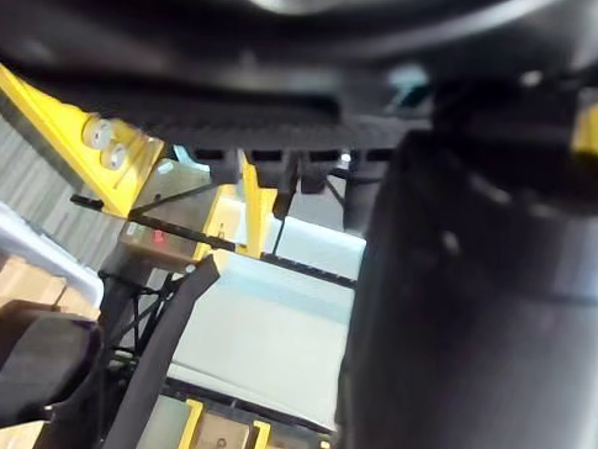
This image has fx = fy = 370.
- Depth of the point at (0, 122) from the viewer, in cm? Answer in a sentence.
- It's about 102.4 cm away.
- I'd like to know the distance between the point at (153, 30) and the point at (17, 185). I need it in cm. Tell me briefly.
- Estimated: 143.4 cm.
- Who is nearer to the camera, the point at (361, 168) or the point at (153, 30)? Answer in a sentence.
- The closer one is the point at (153, 30).
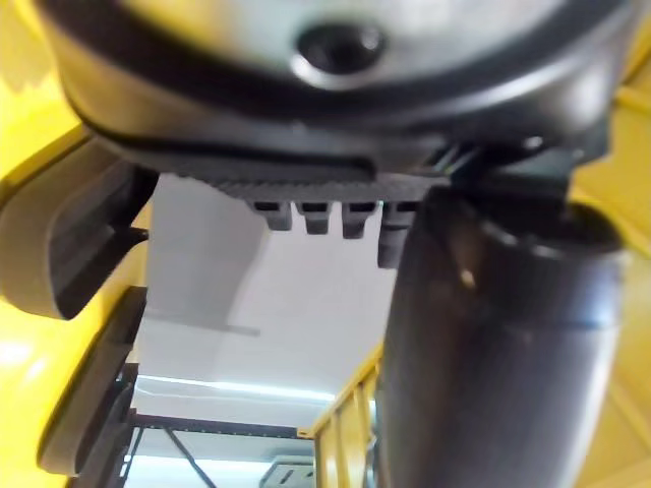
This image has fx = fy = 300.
- Depth of the point at (42, 473) from the viewer, in cm? Answer in a sentence.
- It's about 39.0 cm away.
- I'd like to know the distance between the point at (423, 194) and the point at (391, 431). I need it in cm. Tell me briefly.
- Estimated: 4.8 cm.
- Who is nearer to the camera, the point at (383, 394) or the point at (98, 145)? Answer in a sentence.
- The closer one is the point at (383, 394).
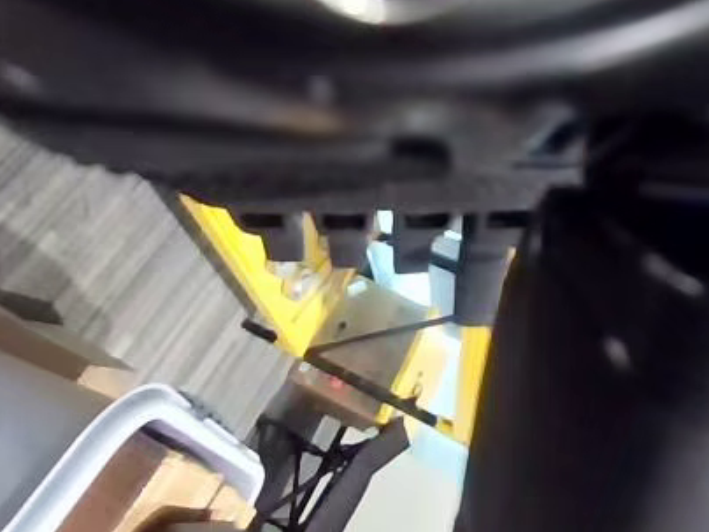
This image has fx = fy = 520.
- Depth of the point at (499, 169) from the viewer, in cm? Answer in a sentence.
- It's about 6.1 cm away.
- I'd like to know the distance between the point at (329, 209) and the point at (499, 169). I need it in cm. Tell me briefly.
- Estimated: 3.0 cm.
- Who is nearer to the camera, the point at (348, 167) or the point at (329, 209)? Answer in a sentence.
- The closer one is the point at (348, 167).
